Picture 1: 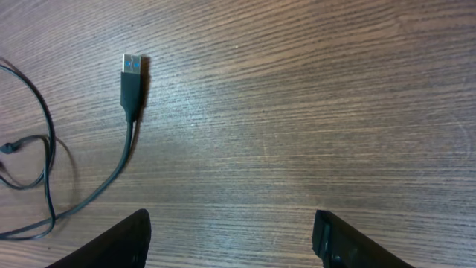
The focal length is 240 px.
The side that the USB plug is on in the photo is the left.
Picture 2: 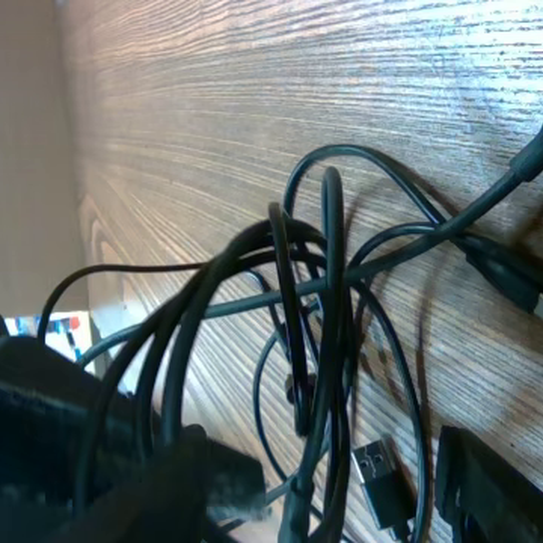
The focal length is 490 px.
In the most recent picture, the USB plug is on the right.
